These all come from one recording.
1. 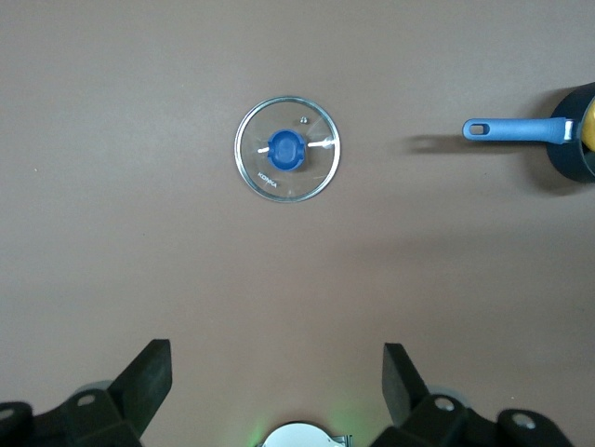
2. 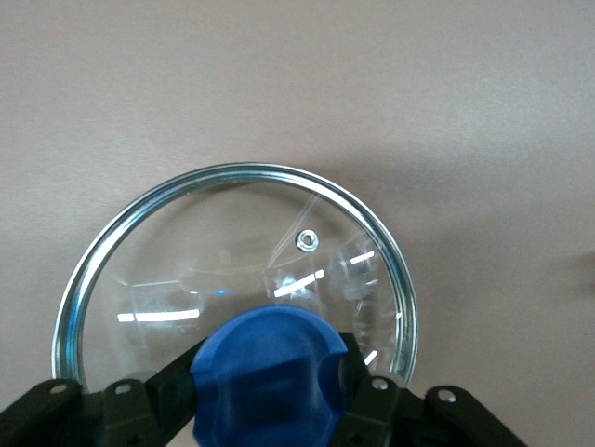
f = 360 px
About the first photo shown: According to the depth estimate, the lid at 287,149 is 54 cm from the camera.
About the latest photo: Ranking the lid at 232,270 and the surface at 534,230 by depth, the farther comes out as the surface at 534,230.
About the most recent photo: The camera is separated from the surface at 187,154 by 19 cm.
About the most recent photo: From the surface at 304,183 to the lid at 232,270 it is 6 cm.
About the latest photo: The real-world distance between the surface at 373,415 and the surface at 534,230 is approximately 19 cm.
